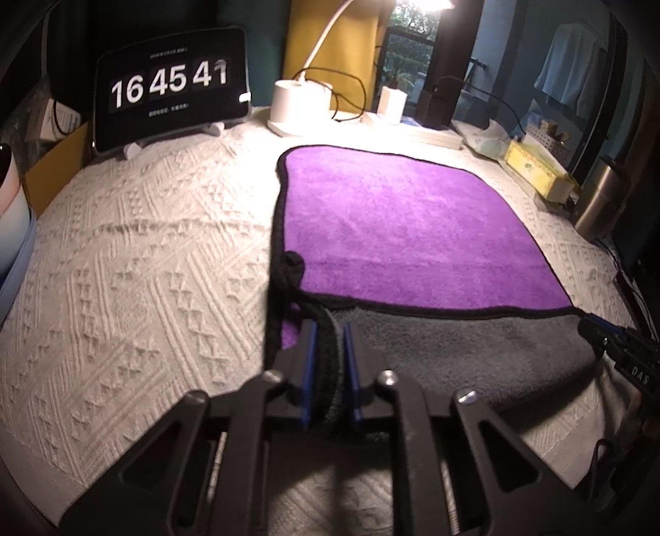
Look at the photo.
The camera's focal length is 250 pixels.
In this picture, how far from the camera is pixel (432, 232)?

roughly 212 millimeters

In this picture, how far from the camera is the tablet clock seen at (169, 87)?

roughly 245 millimeters

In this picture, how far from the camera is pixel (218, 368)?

roughly 118 millimeters

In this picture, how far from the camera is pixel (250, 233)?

roughly 185 millimeters

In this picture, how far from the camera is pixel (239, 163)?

roughly 251 millimeters

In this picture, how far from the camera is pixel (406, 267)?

roughly 179 millimeters

